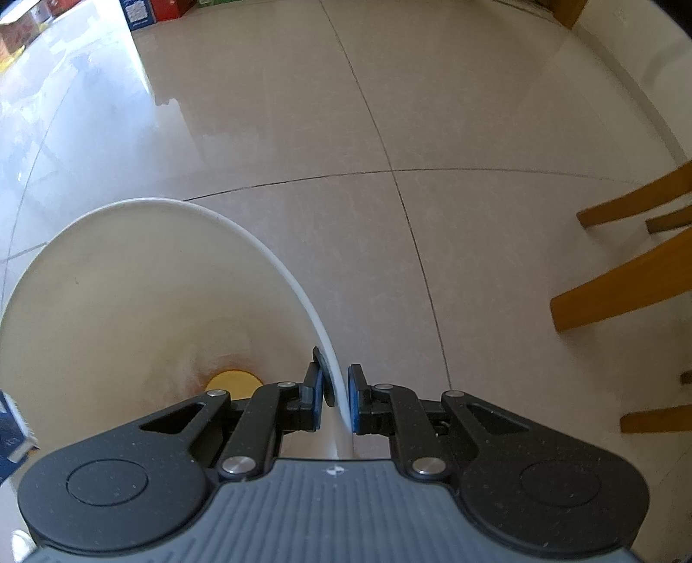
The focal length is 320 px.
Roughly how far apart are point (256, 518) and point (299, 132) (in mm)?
542

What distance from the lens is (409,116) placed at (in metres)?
0.516

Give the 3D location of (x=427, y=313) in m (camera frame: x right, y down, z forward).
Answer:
(0.126, 0.015, 0.431)

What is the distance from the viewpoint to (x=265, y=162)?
0.461 meters

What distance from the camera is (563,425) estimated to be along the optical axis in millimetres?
411

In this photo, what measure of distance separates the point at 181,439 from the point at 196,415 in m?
0.017

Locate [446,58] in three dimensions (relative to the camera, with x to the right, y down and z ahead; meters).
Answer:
(0.274, -0.596, 0.588)

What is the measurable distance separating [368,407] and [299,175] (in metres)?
0.434

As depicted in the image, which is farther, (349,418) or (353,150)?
(353,150)

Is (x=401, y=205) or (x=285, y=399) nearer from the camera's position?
(x=285, y=399)

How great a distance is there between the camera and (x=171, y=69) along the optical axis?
52.3cm

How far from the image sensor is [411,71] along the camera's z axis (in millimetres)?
556

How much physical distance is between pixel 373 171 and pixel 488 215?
20.3cm

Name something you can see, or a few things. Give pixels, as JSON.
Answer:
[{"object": "blue carton", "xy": [11, 433]}]

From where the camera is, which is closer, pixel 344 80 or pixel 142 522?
pixel 142 522

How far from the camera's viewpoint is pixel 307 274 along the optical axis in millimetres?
427

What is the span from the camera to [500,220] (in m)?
0.480

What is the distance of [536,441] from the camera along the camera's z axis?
0.201 feet
